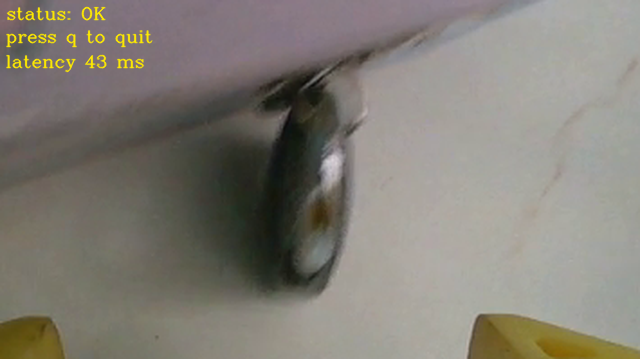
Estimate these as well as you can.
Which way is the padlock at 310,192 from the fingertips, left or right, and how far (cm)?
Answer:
0.7 cm to the right
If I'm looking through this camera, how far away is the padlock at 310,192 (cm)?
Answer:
Around 10.7 cm
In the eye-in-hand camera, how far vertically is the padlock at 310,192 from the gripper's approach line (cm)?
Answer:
1.2 cm up
